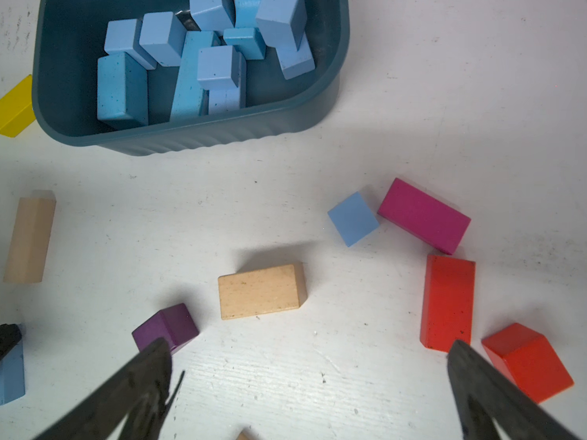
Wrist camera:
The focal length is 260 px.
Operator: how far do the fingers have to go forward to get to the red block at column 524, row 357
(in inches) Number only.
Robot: 1.8
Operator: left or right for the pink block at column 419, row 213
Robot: right
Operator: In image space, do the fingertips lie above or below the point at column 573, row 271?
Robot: below
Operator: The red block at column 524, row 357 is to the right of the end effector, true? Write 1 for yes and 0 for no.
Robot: 1
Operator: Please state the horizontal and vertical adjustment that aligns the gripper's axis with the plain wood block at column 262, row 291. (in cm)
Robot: 3.5 to the left, then 5.0 down
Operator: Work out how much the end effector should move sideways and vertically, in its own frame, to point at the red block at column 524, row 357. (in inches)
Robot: 5.2 to the right, then 2.5 down
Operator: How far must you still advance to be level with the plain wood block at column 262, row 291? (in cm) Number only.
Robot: 8.2
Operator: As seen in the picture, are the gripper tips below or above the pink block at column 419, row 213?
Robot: below
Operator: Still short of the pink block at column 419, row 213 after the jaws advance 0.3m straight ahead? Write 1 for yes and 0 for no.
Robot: 0
